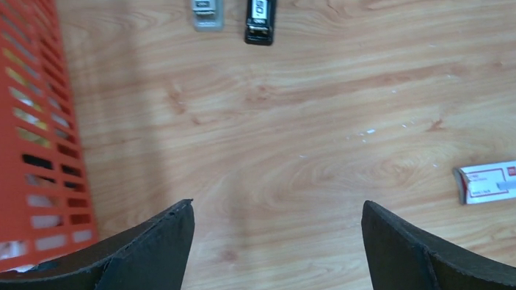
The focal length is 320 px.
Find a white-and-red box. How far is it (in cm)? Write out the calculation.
Pixel: (489, 182)
Endpoints: (489, 164), (494, 200)
Span in the image = sqrt((494 - 489)**2 + (200 - 164)**2) = 36 px
Actual span ~ 3.8 cm
Depth = focal length * actual span / span in the image = 320 * 3.8 / 36 = 33.8 cm
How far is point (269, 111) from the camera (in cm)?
33.9
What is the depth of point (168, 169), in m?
0.322
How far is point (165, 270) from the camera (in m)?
0.111
